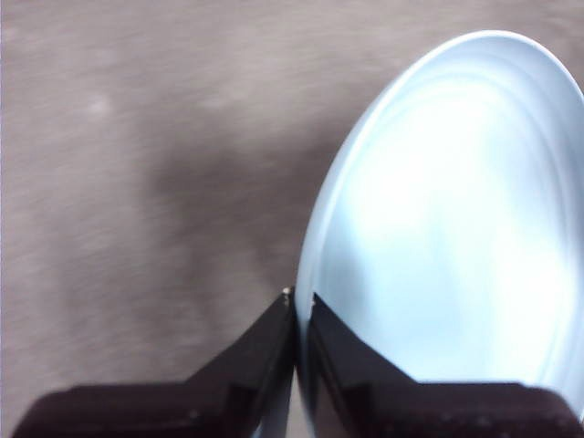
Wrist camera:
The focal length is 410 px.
Input: Find the distance between point (205, 17) and the camera.
(1) 11.6 inches (2) 5.0 inches (3) 7.6 inches (4) 17.8 inches
Output: (1) 11.6 inches
Input: Find the distance between point (243, 363) and the camera.
(1) 2.0 inches (2) 3.4 inches
Output: (2) 3.4 inches
Input: Find the distance between point (335, 351) and the camera.
(1) 3.6 inches (2) 1.7 inches
Output: (1) 3.6 inches
Input: Find the distance between point (349, 141) and the camera.
(1) 5.0 inches (2) 25.8 inches (3) 14.9 inches (4) 8.6 inches
Output: (1) 5.0 inches
Input: Find the distance between point (234, 311) and the camera.
(1) 3.4 inches (2) 9.0 inches (3) 14.6 inches (4) 5.5 inches
Output: (2) 9.0 inches
Input: Find the distance between point (274, 223) and the camera.
(1) 9.6 inches (2) 15.4 inches
Output: (1) 9.6 inches
Input: Roughly how far is point (139, 370) from point (274, 223) in the actual scene?
(1) 6.1 inches (2) 2.0 inches (3) 4.2 inches (4) 2.9 inches
Output: (3) 4.2 inches
Input: Depth to point (139, 370), please.
(1) 8.5 inches (2) 16.8 inches (3) 4.3 inches
Output: (1) 8.5 inches
